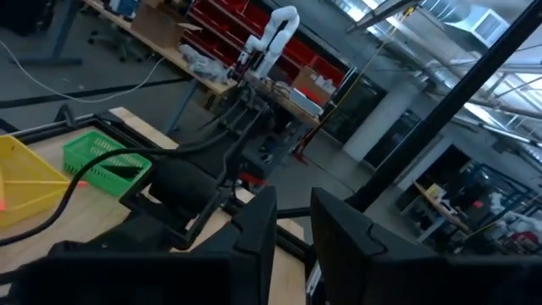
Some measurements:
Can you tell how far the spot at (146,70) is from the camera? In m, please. 3.77 m.
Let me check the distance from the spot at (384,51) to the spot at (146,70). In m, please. 3.90 m.
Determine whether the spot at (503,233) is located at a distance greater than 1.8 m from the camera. Yes.
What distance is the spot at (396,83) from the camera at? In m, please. 5.01 m.
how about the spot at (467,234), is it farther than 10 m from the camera No.
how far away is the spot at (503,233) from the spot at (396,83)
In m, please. 3.06 m.
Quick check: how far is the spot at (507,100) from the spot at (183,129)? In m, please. 4.74 m.
